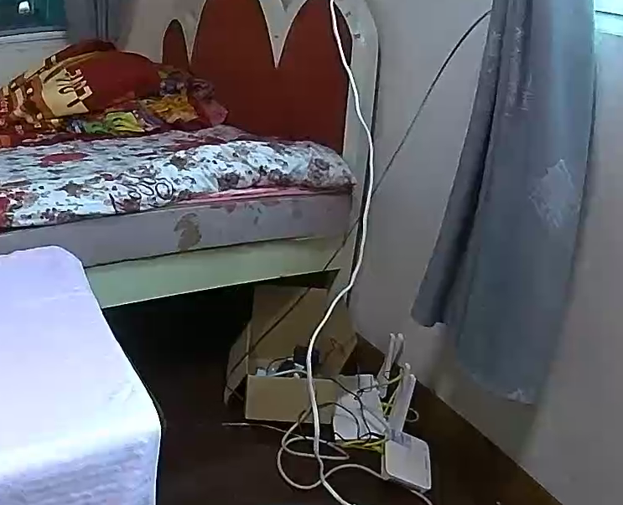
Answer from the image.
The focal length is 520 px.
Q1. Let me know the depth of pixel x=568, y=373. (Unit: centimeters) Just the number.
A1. 87.9

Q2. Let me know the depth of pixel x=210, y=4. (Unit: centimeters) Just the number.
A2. 177.9

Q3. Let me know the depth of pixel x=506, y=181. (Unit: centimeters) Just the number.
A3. 78.9

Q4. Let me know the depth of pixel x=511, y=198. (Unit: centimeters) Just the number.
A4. 78.1

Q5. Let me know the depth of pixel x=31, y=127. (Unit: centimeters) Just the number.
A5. 156.1

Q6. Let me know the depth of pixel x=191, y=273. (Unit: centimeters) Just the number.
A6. 110.3

